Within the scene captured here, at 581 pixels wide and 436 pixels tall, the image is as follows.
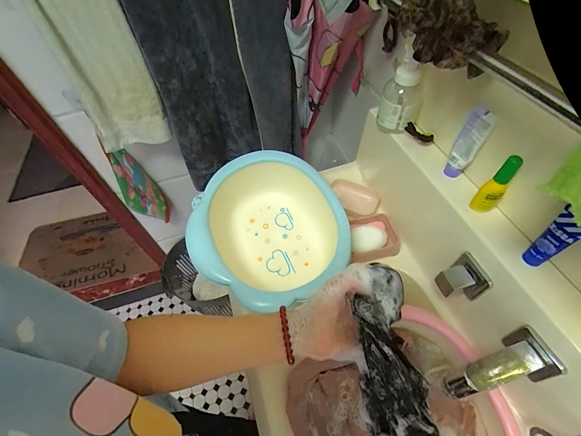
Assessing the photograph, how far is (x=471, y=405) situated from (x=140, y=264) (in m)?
1.517

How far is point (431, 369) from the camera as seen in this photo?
1.714 feet

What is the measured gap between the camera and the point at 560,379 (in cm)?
40.0

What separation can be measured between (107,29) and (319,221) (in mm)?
547

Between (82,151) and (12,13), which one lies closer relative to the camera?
(12,13)

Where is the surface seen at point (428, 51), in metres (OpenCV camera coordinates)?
(0.163, -0.197, 0.355)

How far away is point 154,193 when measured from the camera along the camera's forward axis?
3.202 feet

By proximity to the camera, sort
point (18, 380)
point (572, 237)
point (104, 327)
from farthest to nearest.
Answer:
point (572, 237) → point (104, 327) → point (18, 380)

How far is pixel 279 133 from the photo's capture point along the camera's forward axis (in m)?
0.866

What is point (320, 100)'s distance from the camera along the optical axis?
827 mm

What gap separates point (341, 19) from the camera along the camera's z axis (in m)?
0.567

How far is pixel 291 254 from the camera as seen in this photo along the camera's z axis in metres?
0.622

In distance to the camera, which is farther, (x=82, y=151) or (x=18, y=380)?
(x=82, y=151)

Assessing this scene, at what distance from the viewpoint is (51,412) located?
0.197 metres

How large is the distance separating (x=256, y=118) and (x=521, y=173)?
2.018 ft

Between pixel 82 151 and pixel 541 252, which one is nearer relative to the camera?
pixel 541 252

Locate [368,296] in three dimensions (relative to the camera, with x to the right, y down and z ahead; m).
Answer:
(0.089, 0.090, 0.342)

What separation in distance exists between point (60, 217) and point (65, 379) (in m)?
2.270

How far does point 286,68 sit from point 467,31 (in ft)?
1.600

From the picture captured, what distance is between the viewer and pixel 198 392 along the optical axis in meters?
0.646

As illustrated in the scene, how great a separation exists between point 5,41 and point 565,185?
100.4 centimetres

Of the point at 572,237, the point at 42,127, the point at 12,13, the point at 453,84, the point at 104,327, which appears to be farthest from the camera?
the point at 42,127

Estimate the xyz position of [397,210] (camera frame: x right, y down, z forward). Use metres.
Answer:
(0.258, -0.017, 0.722)
